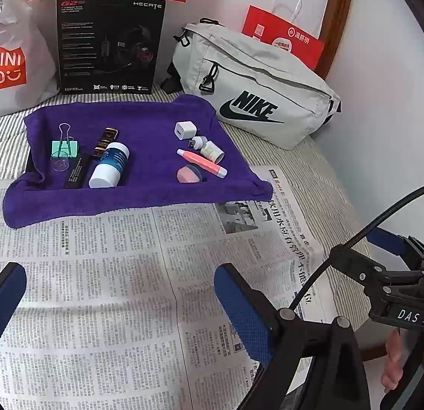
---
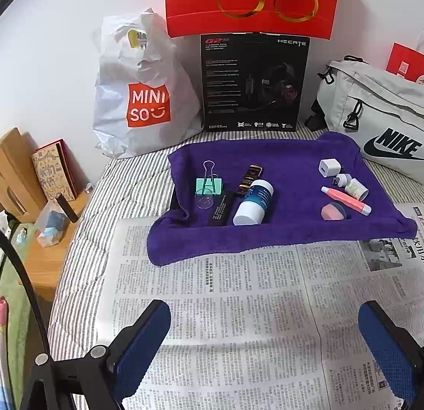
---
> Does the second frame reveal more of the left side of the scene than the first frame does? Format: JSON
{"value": "yes"}
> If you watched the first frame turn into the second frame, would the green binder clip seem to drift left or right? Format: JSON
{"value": "right"}
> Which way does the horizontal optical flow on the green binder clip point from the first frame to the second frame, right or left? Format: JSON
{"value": "right"}
